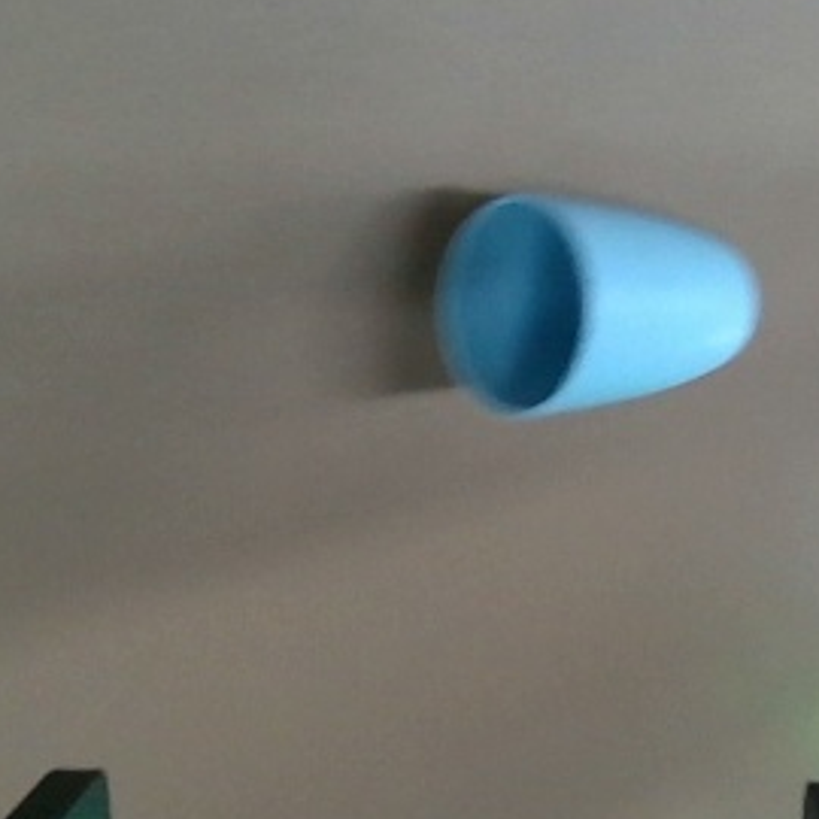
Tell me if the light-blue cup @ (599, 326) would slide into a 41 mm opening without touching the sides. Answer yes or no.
no

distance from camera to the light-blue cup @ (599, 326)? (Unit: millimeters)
about 391 mm

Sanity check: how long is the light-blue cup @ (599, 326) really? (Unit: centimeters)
about 12.4 cm

